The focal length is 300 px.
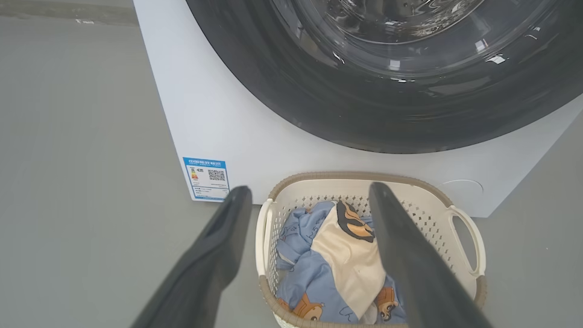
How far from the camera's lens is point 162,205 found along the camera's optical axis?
587 millimetres

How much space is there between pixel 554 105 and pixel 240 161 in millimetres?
427

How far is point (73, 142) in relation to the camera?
68.6cm

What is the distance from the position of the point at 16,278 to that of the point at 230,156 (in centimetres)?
37.0

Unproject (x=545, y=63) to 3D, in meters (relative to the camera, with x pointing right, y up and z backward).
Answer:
(0.272, 0.107, -0.291)

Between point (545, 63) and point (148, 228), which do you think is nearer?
point (545, 63)

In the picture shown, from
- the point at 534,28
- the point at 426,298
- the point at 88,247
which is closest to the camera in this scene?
the point at 426,298

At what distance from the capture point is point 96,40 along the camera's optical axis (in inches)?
39.67

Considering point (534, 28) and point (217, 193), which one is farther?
point (217, 193)

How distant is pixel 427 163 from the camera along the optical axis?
467mm

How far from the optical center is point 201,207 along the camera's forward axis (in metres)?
0.589

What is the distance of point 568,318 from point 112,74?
3.820 feet

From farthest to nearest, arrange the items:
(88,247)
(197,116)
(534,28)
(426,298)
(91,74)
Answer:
(91,74) > (88,247) > (197,116) > (534,28) > (426,298)

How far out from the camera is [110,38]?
1020mm

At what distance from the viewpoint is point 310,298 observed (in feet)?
1.388

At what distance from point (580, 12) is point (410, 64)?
0.173 metres

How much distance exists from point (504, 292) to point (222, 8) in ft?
1.972

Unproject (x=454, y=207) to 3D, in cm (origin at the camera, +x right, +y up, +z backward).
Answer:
(23.9, -6.5, -43.4)

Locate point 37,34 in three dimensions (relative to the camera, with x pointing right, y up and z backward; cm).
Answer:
(-84.4, 43.0, -100.7)

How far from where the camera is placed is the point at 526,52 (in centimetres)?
29.5

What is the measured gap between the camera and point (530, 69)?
0.300 meters

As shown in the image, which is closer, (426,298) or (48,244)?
(426,298)

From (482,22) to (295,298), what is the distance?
0.426 m
